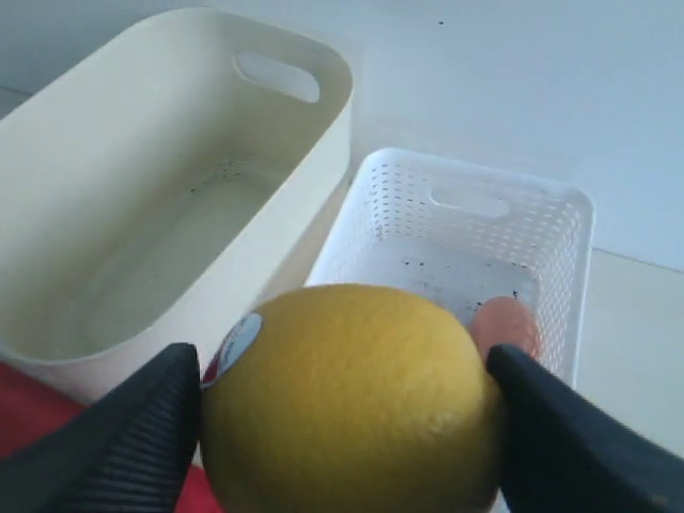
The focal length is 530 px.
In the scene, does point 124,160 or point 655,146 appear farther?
point 124,160

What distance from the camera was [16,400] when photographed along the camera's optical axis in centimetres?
35.0

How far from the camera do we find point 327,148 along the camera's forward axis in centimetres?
31.2

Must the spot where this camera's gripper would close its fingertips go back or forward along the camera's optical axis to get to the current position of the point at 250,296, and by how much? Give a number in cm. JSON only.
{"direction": "forward", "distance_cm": 18.2}

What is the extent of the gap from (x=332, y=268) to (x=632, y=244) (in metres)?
0.224

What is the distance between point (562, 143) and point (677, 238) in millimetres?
110

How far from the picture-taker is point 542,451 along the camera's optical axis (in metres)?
0.091

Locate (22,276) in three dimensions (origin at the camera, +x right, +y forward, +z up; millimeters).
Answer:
(-215, 362, -27)

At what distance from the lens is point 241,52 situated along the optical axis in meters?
0.389

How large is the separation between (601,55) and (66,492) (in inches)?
12.02

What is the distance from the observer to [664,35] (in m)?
0.261

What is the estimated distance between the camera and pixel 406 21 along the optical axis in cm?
31.6

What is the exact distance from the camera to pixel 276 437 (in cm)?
8.7

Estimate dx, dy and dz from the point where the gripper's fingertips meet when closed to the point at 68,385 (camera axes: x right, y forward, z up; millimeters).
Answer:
(-131, 134, -38)

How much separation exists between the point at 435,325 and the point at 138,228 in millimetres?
382

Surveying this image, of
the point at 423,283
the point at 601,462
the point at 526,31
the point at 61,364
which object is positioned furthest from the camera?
the point at 423,283

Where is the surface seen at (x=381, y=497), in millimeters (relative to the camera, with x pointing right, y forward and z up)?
(7, 85, -42)

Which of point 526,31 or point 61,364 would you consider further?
point 526,31

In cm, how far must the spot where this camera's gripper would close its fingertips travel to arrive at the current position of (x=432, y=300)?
27.0

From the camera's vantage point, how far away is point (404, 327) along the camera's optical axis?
9.8cm

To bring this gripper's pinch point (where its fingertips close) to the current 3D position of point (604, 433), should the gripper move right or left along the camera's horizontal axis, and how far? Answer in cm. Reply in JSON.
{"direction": "right", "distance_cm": 3.9}

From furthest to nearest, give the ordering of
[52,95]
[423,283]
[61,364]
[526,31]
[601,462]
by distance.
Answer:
[423,283]
[52,95]
[526,31]
[61,364]
[601,462]

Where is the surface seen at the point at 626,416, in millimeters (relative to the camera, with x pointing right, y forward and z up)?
(179, 331, -112)

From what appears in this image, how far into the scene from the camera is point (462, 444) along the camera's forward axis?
0.293ft

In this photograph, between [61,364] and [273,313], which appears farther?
[61,364]

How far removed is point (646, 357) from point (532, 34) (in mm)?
223
